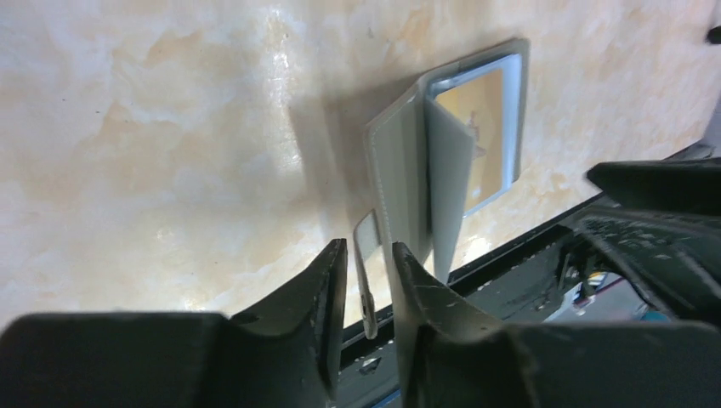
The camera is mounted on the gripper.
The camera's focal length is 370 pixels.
Q: Need the left-right offset of the card holder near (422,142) wrt the fingertips. Give it in cm.
A: 2.7 centimeters to the right
Q: How far in front of the tool tip does the card holder sit along the gripper's pointing direction, ignoring sideways offset, in cm?
A: 5.9 centimeters
